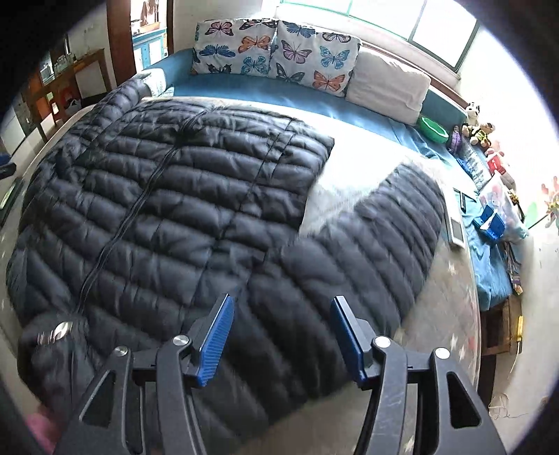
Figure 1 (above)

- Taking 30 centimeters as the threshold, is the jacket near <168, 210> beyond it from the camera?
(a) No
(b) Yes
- (a)
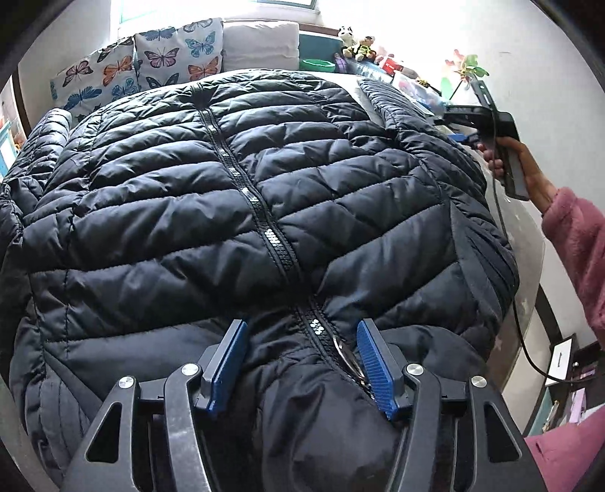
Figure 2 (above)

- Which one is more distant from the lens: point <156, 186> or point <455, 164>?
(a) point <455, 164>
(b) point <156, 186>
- (a)
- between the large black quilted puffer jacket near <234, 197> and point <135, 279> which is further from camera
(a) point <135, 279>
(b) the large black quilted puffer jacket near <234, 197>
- (b)
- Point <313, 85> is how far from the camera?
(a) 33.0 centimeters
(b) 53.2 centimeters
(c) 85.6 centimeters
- (a)
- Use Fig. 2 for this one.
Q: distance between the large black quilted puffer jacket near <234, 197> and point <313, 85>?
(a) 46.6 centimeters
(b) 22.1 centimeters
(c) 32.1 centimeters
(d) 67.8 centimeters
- (c)
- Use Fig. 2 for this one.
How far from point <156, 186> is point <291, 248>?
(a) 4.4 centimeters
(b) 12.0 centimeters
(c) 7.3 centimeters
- (b)
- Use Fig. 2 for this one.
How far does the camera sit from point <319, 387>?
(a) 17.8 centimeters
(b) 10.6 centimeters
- (b)
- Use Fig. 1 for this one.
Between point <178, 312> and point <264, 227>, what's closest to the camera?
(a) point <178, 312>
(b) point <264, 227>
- (a)
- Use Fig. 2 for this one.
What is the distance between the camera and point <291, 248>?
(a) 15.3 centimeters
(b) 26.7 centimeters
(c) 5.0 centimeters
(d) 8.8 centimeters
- (a)
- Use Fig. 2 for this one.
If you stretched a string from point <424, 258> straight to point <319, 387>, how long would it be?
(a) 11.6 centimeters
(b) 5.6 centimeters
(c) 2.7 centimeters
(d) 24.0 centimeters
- (a)
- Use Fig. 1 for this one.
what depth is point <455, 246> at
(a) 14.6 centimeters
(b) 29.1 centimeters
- (b)
